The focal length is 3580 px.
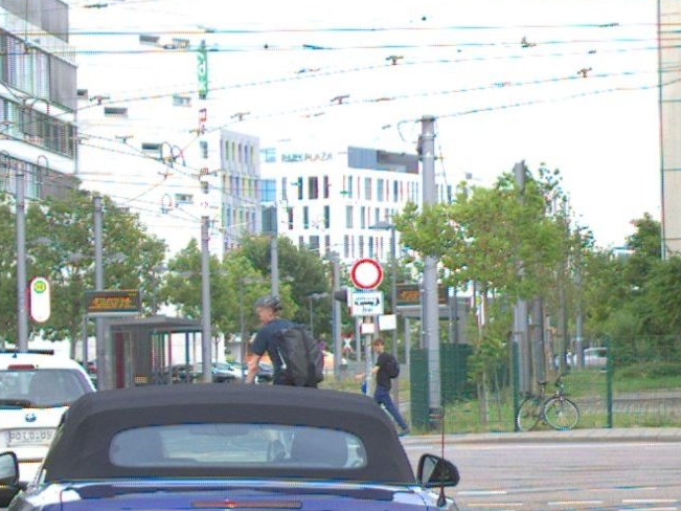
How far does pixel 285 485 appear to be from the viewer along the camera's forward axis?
13035 mm

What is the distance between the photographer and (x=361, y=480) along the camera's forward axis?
1300 centimetres

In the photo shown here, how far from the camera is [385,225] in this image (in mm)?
66564

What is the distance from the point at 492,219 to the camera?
234ft

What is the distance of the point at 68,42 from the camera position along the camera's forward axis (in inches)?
1807

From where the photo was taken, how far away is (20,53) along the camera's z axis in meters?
45.9

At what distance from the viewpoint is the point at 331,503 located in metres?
12.8

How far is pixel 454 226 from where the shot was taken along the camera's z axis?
71.8 m
